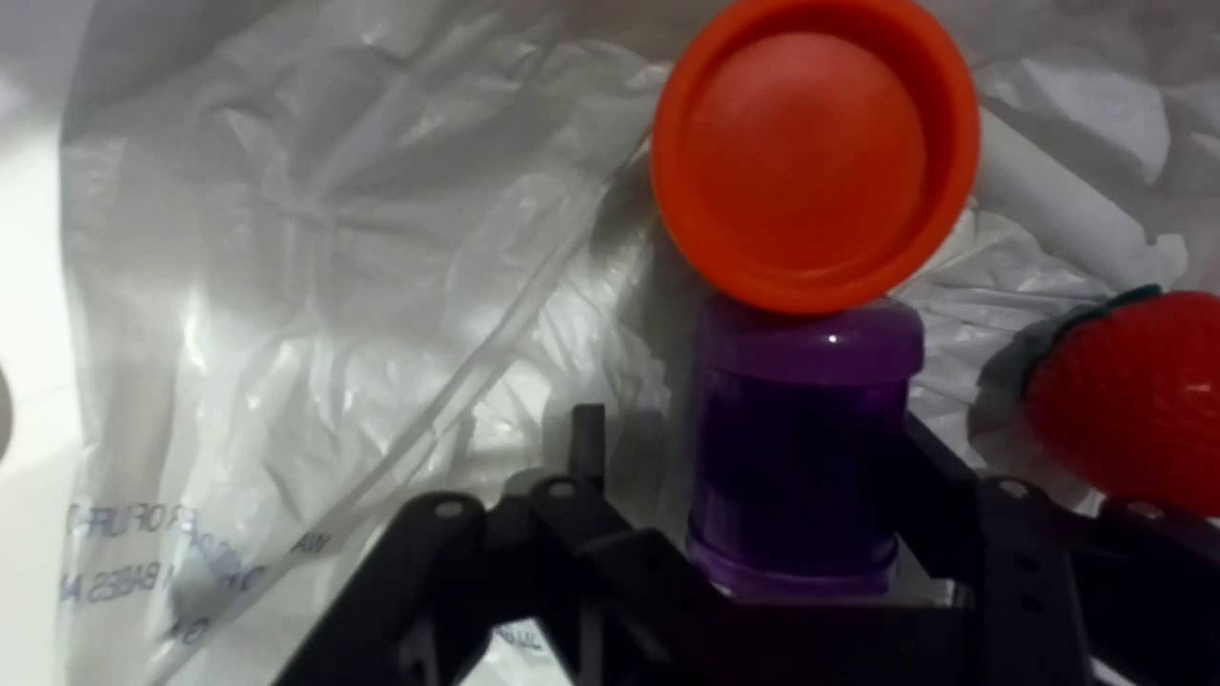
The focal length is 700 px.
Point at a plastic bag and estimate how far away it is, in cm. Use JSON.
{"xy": [378, 274], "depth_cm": 15.0}
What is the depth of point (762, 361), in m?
0.128
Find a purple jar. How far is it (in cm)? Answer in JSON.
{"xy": [803, 377], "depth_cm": 12.6}
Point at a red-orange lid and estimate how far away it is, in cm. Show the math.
Pixel: (815, 130)
Edge pixels: (653, 156), (977, 156)
Size in the image = 977 - 653 = 324 px
Real size: about 4.9 cm
Distance from the camera = focal length * real size / size in the image = 700 * 4.9 / 324 = 10.6 cm
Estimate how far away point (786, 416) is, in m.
0.129
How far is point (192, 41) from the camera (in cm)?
14.7
